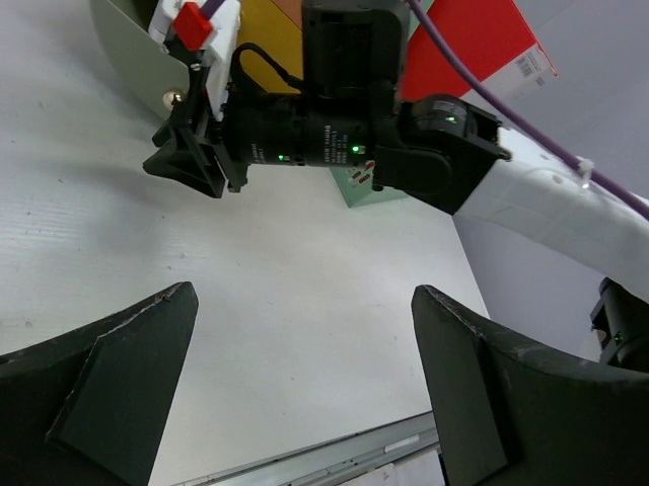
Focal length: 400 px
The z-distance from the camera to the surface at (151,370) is 11.3 centimetres.
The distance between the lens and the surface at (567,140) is 81.0 centimetres.
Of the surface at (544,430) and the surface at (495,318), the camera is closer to the surface at (544,430).
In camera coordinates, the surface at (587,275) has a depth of 76.0 centimetres.
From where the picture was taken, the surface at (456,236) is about 87.3 centimetres away.
